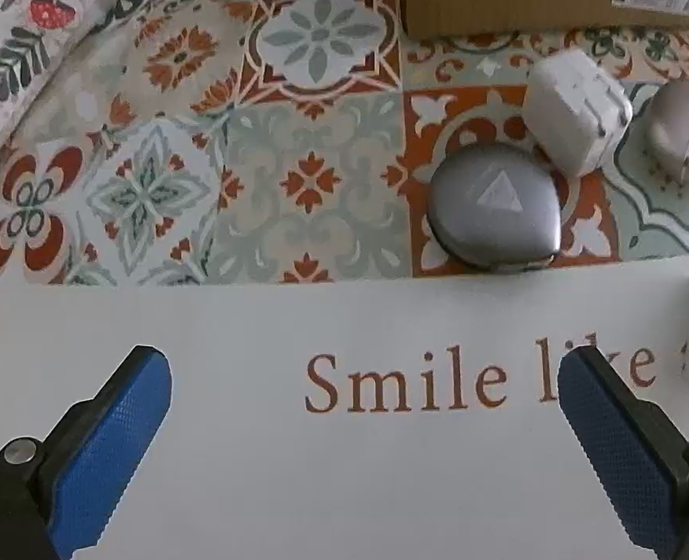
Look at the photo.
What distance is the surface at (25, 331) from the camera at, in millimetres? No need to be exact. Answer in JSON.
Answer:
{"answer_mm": 235}
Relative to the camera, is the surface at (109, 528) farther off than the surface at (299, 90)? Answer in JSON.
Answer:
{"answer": false}
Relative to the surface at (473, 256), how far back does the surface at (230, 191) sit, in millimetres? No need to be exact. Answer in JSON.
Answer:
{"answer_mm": 53}
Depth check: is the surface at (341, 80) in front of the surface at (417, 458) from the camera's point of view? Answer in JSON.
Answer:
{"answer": false}
